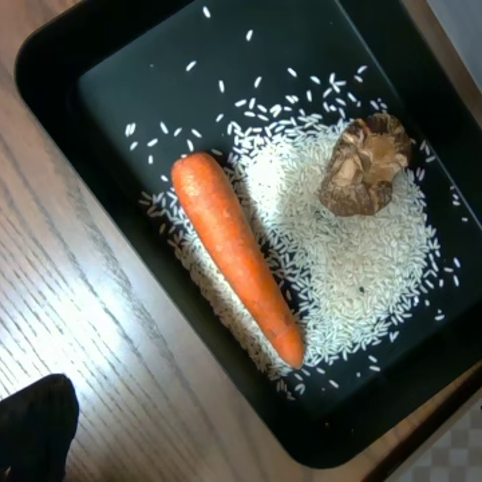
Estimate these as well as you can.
Question: Seen from the wrist camera, if a straight sideways move brings the gripper against the carrot, which side of the carrot, left or right, gets touched?
Answer: Right.

Question: If the gripper moves left in the camera's view, relative to the carrot is it heading toward it or away from it?
Answer: Toward it.

